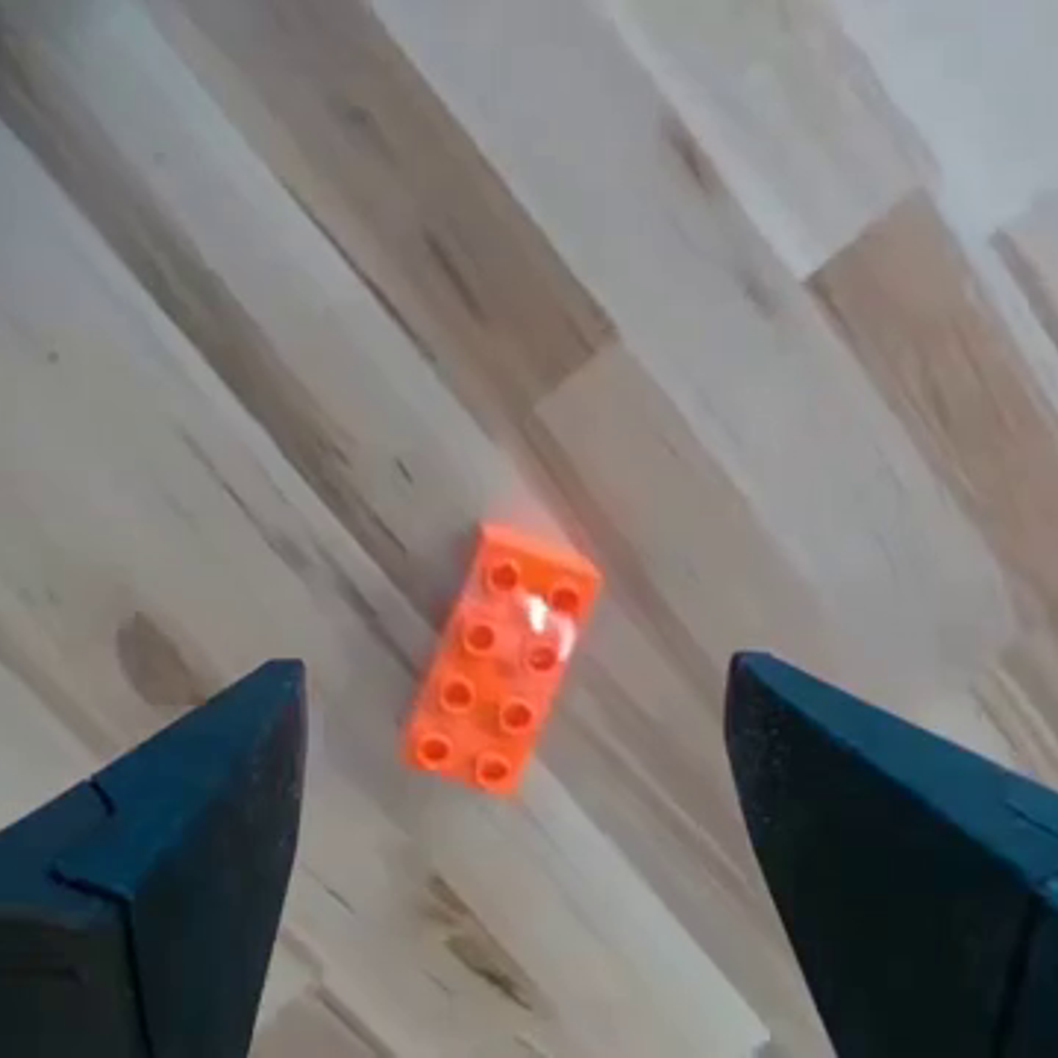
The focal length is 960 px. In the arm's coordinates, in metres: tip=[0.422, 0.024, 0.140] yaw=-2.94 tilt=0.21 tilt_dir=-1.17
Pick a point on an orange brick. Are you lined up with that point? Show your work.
Orange brick: pixel (524, 603)
Spot straight below the gripper: (501, 516)
Gap right in the picture: about 0.006 m
Gap up in the picture: about -0.020 m
Picture right, in the arm's axes = (cos(yaw), sin(yaw)) = (cos(-2.94), sin(-2.94)) = (-0.980, -0.200)
Picture up, in the arm's axes = (-sin(yaw), cos(yaw)) = (0.200, -0.980)
Move = gap right * picture right + gap up * picture up = 0.006 * (-0.980, -0.200) + (-0.020) * (0.200, -0.980) = (-0.010, 0.018) m
Goal = tip + move = (0.422, 0.024) + (-0.010, 0.018) = (0.412, 0.042) m
Length of the move = sqrt((-0.010)^2 + 0.018^2) = 0.021 m
Lined up (within 0.02 m)? 0.021 >= 0.02, so no
